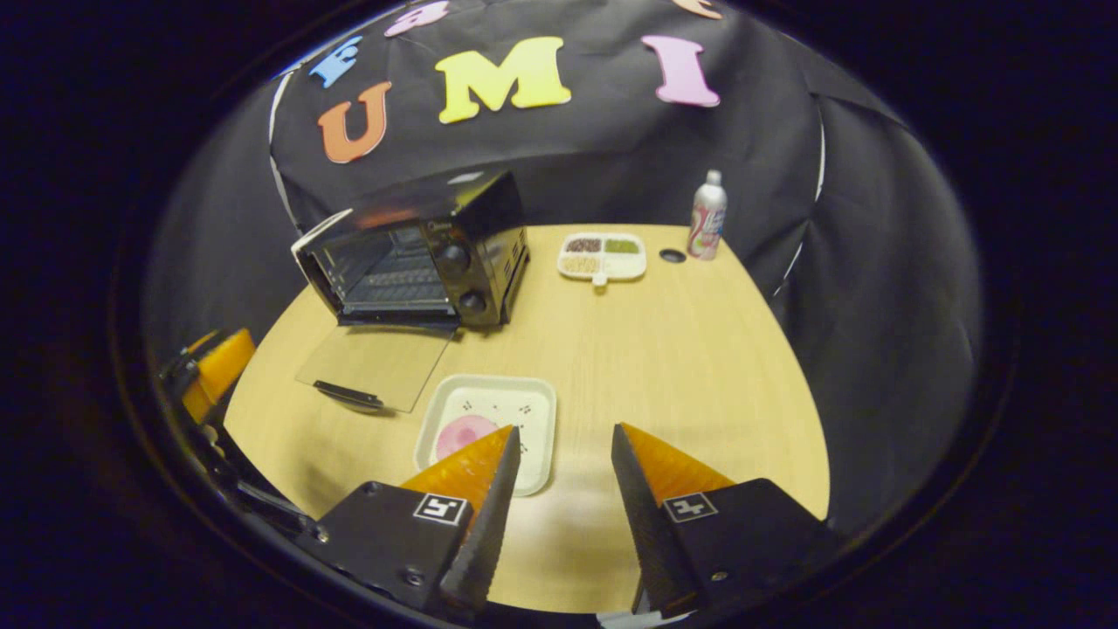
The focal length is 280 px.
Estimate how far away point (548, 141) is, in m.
0.563
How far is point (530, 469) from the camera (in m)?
0.242
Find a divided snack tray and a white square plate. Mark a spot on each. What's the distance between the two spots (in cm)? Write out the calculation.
Divided snack tray: pixel (602, 256), depth ≈ 49.0 cm
White square plate: pixel (524, 411), depth ≈ 29.3 cm
Difference in the image plane ≈ 27.1 cm
Depth difference = 49.0 - 29.3 = 19.7 cm
Distance = √(difference in the image plane² + depth difference²) = √(27.1² + 19.7²) = 33.5 cm
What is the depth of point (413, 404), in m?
0.309
